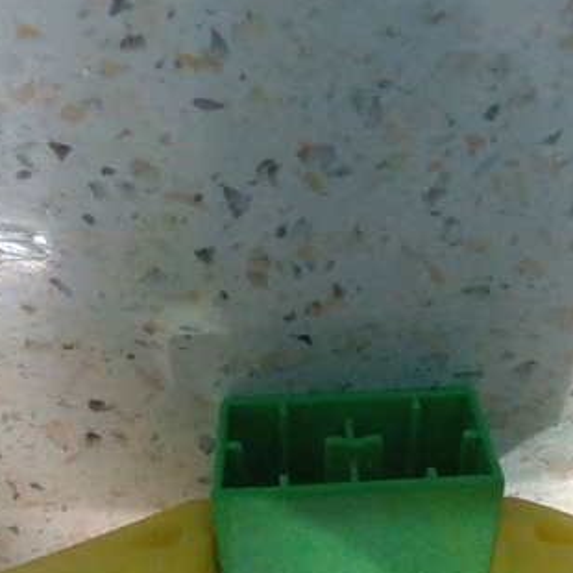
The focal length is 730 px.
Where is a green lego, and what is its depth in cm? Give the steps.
Position in the image: (355, 529)
Edge pixels: (217, 544), (498, 528)
Span in pixels = sqrt((498 - 217)^2 + (544 - 528)^2) = 281 px
Actual span ≈ 3.1 cm
Distance from the camera = focal length * actual span / span in pixels = 730 * 3.1 / 281 = 8.1 cm
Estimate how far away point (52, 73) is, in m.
0.065
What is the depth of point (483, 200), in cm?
7.6
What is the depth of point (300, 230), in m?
0.076
